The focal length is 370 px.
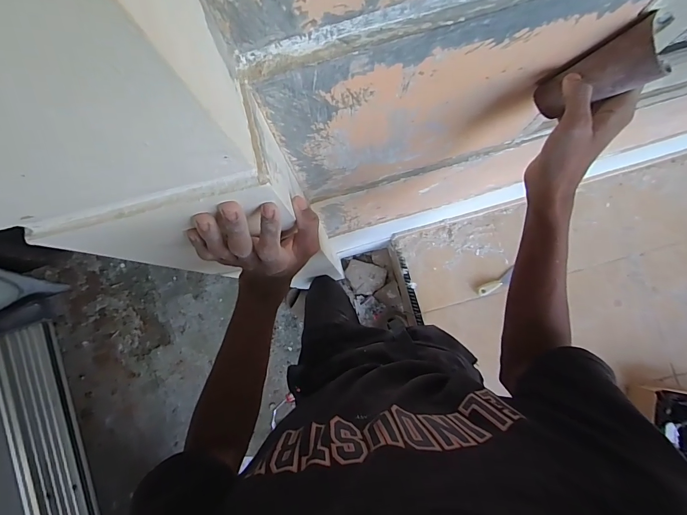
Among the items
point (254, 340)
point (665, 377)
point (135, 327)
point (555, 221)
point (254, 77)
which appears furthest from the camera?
point (135, 327)

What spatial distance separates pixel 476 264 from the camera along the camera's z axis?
1.242 meters

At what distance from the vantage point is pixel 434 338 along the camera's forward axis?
2.239 ft

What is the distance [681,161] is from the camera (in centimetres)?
120.0

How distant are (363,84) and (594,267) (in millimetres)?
1271

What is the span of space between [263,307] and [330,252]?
83.7cm

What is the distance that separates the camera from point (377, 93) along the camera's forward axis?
313 millimetres

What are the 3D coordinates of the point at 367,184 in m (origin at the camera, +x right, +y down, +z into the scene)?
(0.037, -0.111, 0.566)

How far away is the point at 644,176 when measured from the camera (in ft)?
3.990

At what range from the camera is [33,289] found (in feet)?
3.695

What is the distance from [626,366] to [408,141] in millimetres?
1310

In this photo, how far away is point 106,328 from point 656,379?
6.625 feet

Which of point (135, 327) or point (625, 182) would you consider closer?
point (625, 182)

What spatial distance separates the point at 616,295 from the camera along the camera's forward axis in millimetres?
1228

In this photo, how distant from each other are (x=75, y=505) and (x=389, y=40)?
1.559m

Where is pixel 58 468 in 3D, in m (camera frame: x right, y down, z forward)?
(-0.910, 0.674, 1.181)

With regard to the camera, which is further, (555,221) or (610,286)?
(610,286)

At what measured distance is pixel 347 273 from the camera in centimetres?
152.5

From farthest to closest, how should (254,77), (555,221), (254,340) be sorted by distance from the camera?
(254,340), (555,221), (254,77)

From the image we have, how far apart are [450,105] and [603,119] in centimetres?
13.7

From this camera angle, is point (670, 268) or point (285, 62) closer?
point (285, 62)

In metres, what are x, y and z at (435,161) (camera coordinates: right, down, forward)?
(0.136, -0.141, 0.544)

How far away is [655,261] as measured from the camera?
1.241 meters
